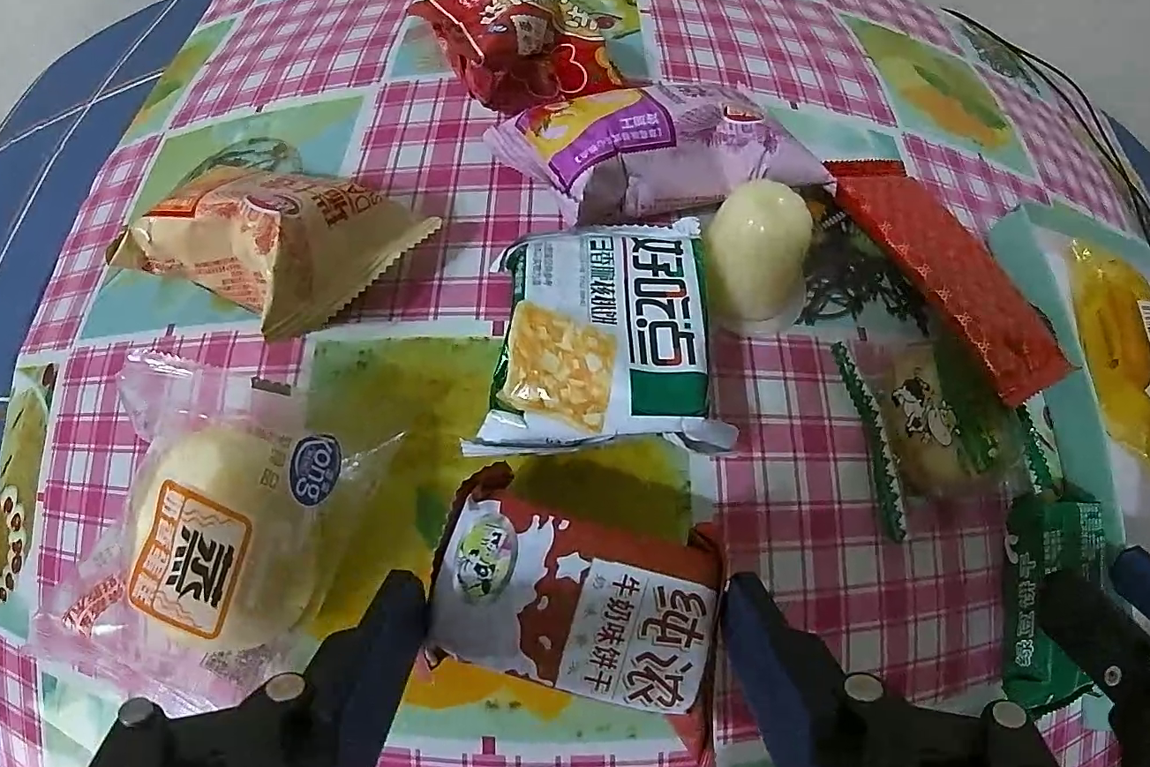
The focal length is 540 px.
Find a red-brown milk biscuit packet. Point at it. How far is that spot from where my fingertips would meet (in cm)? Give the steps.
Where the fingertips would meet: pixel (567, 583), depth ≈ 13.1 cm
Red-brown milk biscuit packet: pixel (571, 612), depth ≈ 11.0 cm
Forward = object depth − fingertip depth = 11.0 − 13.1 = -2.1 cm
Right of the fingertips ≈ 0.1 cm
Down from the fingertips ≈ 0.1 cm
Distance = √(forward² + right² + down²) = √((-2.1)² + 0.1² + 0.1²) = 2.1 cm
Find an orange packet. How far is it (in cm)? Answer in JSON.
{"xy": [271, 250], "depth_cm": 12.0}
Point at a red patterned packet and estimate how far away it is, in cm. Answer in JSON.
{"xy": [950, 276], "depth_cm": 14.8}
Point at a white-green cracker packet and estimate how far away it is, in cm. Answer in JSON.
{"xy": [606, 338], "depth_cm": 13.1}
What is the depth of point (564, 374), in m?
0.130
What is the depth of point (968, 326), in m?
0.137
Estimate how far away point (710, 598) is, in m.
0.109
